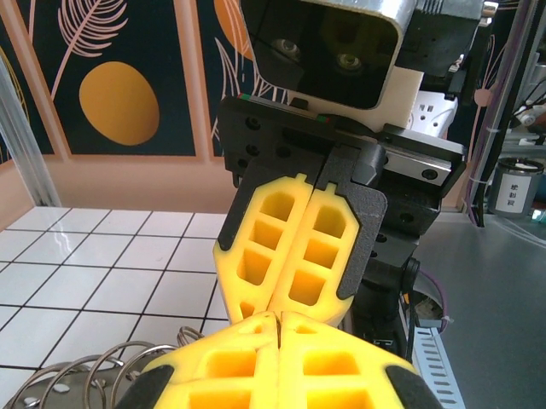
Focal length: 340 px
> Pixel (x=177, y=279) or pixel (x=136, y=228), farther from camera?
Pixel (x=136, y=228)
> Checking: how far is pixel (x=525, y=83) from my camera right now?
58.9 cm
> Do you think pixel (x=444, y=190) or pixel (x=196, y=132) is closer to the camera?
Pixel (x=444, y=190)
